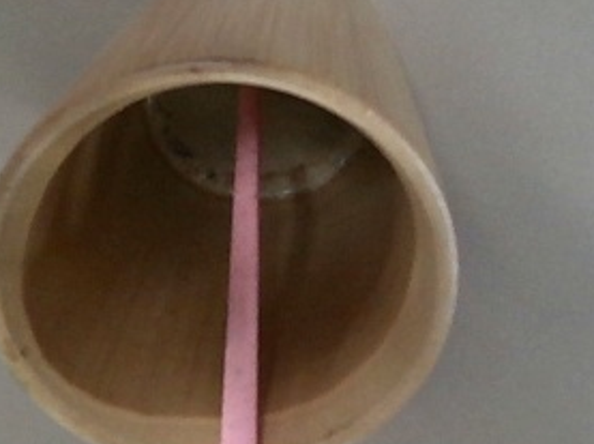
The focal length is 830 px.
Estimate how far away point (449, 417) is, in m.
0.30
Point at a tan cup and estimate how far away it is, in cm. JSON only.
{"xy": [104, 258], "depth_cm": 18.8}
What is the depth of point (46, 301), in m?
0.16
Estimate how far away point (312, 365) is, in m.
0.17
